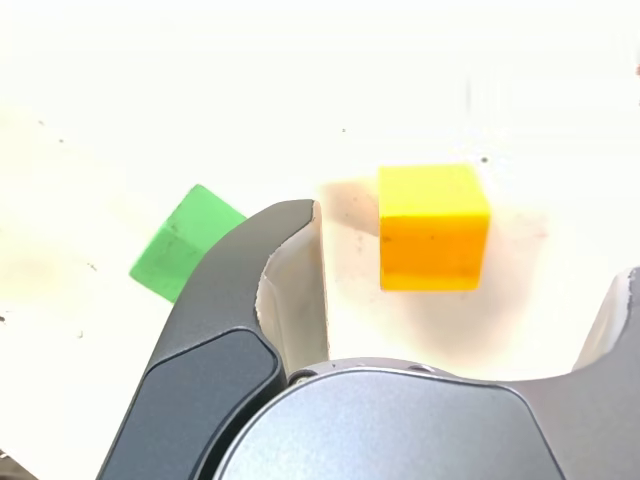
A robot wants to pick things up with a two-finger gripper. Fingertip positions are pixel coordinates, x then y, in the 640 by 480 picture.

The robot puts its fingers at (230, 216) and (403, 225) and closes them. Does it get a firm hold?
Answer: No

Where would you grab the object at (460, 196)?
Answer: [[355, 215], [497, 213]]

